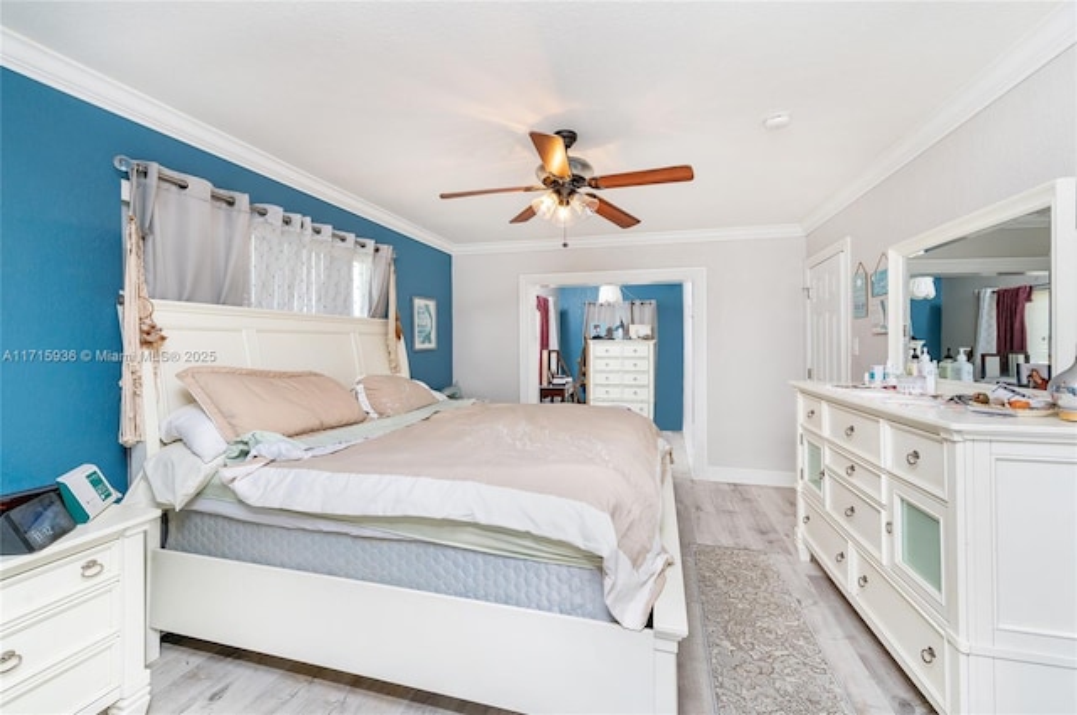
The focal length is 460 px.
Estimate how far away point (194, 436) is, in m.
1.838
